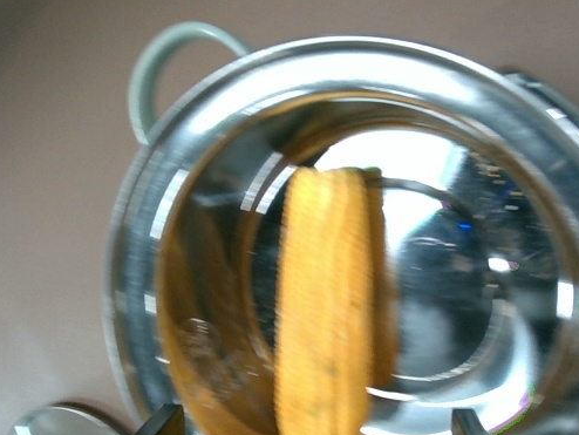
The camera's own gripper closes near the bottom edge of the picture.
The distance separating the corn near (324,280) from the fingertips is 0.073 metres.
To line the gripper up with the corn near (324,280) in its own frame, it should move 0.002 metres to the left and 0.040 metres up.
